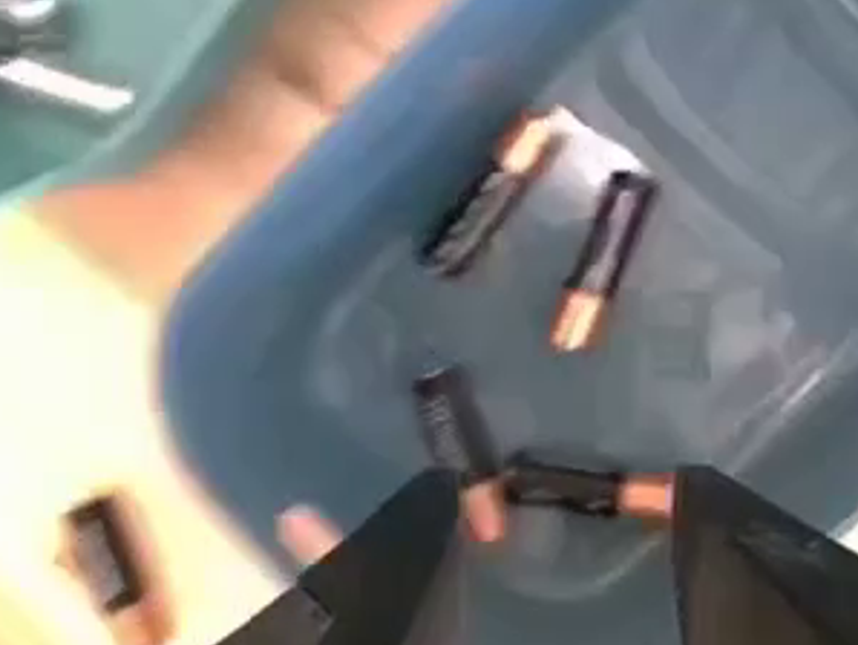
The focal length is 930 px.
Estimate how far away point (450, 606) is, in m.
0.09
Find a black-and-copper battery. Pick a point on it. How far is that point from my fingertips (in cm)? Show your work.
Where the fingertips would meet: pixel (561, 515), depth ≈ 10.9 cm
Black-and-copper battery: pixel (626, 197), depth ≈ 24.8 cm
Forward = object depth - fingertip depth = 24.8 - 10.9 = 13.9 cm
Right of the fingertips ≈ 3.1 cm
Down from the fingertips ≈ -6.1 cm
Distance = √(forward² + right² + down²) = √(13.9² + 3.1² + (-6.1)²) = 15.5 cm
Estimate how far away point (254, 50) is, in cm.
25.7
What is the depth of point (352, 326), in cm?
25.9
